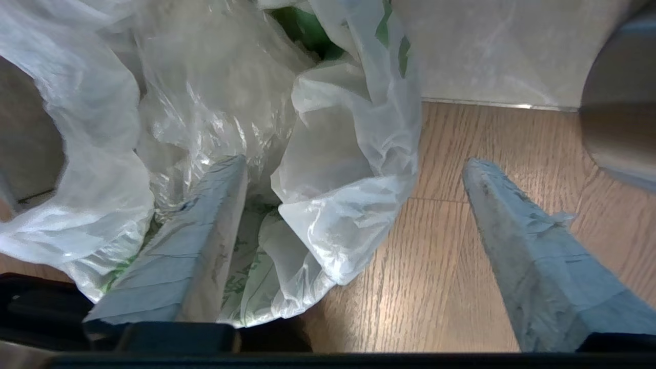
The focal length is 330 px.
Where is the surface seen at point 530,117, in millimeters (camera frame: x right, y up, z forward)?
(251, 85, 408)

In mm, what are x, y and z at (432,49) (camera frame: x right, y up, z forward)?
(126, 167, 402)

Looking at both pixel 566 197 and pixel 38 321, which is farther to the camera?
pixel 566 197

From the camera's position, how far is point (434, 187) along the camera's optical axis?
453 millimetres

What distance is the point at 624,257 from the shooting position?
441 mm

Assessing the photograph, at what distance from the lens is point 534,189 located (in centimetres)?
43.6

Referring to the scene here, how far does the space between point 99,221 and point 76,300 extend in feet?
0.96

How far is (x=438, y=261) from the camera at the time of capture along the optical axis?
0.50m

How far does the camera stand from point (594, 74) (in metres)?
0.37

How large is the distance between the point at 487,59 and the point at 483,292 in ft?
1.11

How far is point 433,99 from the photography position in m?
0.42

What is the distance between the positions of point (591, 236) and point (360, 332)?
14.64 inches

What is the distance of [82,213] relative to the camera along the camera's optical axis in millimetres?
138

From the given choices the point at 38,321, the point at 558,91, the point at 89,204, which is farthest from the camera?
the point at 558,91

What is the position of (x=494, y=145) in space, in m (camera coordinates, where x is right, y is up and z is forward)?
(0.213, 0.052, 0.426)

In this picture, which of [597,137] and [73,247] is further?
[597,137]

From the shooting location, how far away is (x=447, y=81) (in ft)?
1.34

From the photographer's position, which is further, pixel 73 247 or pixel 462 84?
pixel 462 84

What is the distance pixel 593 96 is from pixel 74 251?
0.49 meters

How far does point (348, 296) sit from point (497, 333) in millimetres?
244

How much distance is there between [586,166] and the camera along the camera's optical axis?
0.41 meters

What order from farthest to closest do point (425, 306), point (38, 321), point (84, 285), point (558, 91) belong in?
1. point (425, 306)
2. point (558, 91)
3. point (38, 321)
4. point (84, 285)

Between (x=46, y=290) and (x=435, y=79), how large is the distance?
1.693 feet
